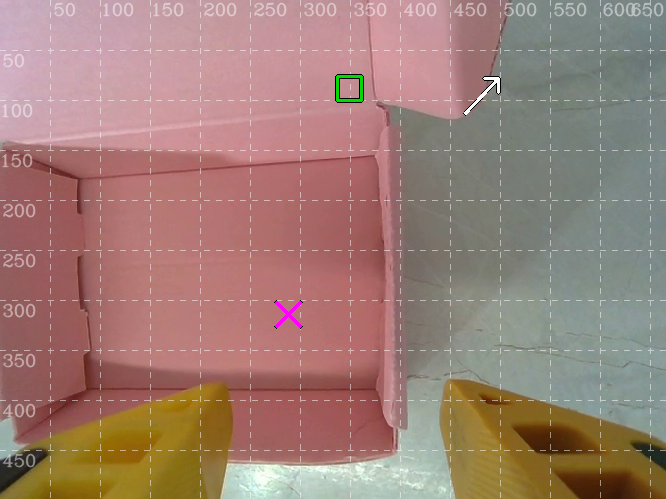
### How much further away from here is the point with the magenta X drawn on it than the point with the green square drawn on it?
2.1 in

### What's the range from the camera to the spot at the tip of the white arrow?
6.6 in

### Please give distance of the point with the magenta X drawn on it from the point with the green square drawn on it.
3.8 in

